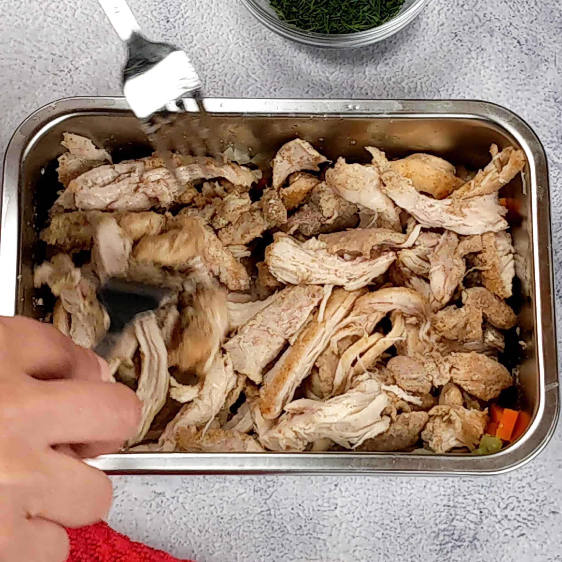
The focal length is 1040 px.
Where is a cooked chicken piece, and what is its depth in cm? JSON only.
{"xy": [144, 183], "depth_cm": 46.5}
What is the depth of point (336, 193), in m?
0.47
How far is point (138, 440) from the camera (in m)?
0.45
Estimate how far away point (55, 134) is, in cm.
45.8
